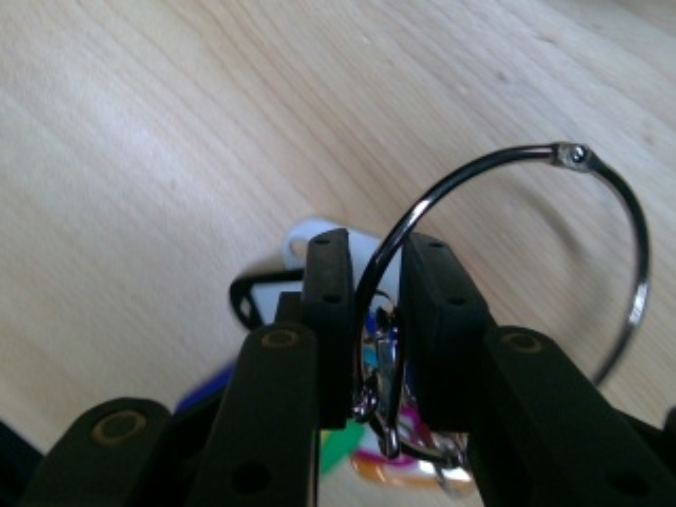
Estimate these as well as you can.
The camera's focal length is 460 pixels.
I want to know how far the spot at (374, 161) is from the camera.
14.0cm.
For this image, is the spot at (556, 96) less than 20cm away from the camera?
Yes.
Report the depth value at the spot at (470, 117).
13.6cm.
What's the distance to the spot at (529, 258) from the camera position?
14.4cm.
